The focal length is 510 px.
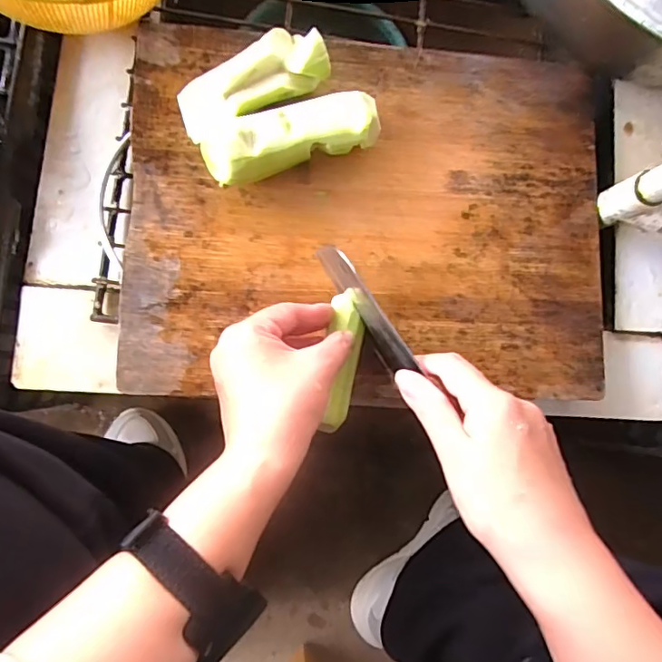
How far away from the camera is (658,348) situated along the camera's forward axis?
1.589 feet

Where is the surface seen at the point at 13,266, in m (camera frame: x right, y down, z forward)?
(-0.256, -0.052, 0.414)

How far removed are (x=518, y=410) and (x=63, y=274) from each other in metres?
0.365

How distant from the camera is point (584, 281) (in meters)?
0.448

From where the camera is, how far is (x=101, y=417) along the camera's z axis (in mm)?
670

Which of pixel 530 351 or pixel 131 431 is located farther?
pixel 131 431

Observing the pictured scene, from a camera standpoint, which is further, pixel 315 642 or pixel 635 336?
pixel 315 642

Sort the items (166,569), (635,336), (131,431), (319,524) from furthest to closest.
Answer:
(319,524) → (131,431) → (635,336) → (166,569)

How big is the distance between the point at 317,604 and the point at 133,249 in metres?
0.527

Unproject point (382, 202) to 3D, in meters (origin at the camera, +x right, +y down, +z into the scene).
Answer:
(0.043, -0.108, 0.431)

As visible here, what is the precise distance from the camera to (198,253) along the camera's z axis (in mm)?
408

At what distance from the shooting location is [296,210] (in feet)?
1.380

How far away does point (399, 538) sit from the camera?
2.302 ft

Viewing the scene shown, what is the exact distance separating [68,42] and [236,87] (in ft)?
0.559

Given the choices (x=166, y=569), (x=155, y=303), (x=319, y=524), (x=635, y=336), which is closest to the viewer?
(x=166, y=569)

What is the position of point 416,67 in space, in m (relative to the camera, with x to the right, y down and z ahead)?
(0.074, -0.229, 0.446)

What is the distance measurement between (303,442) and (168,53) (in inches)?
13.13

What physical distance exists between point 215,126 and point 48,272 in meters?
0.183

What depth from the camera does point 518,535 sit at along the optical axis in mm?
266

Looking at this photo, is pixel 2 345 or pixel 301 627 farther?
pixel 301 627

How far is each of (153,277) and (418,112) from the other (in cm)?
26.2

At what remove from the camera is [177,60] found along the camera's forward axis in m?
0.419

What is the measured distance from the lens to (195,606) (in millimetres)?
257
